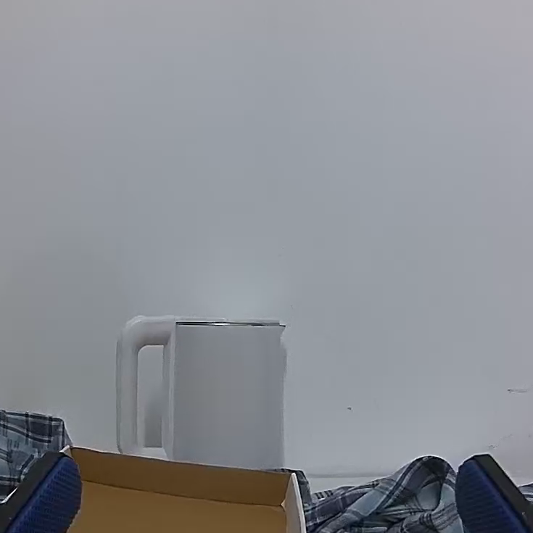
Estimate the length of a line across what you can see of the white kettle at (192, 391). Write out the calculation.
Physical size ≈ 18.2 cm
Endpoints: (116, 390), (283, 393)
Size in pixels = sqrt((283 - 116)^2 + (393 - 390)^2) = 167 px
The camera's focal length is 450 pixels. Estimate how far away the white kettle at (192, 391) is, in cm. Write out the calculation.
Distance = focal length * physical size / size in pixels = 450 * 18.2 / 167 = 49.0 cm
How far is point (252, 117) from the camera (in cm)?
56.9
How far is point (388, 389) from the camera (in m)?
0.58
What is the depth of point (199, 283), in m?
0.58
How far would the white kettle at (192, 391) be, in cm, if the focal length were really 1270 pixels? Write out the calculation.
Distance = focal length * physical size / size in pixels = 1270 * 18.2 / 167 = 138.4 cm
